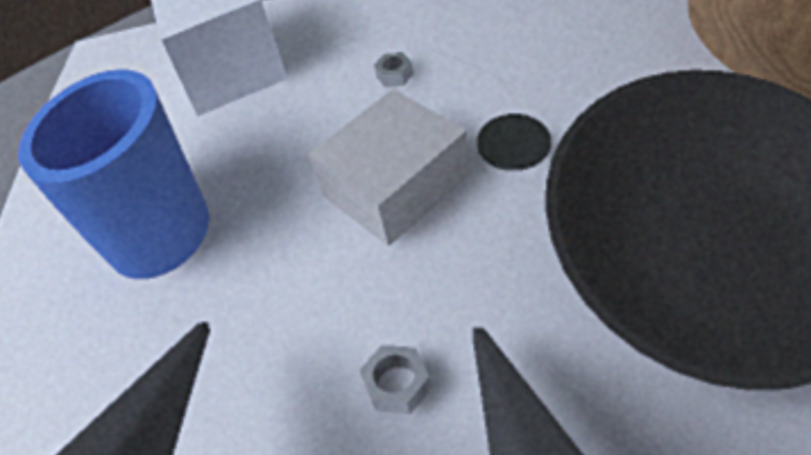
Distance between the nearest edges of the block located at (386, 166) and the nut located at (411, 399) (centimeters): 3.8
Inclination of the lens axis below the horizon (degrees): 53
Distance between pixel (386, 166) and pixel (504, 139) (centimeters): 4.8
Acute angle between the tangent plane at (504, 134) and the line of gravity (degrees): 90
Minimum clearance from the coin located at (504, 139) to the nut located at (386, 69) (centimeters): 3.9
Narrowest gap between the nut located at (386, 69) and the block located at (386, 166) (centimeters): 2.4
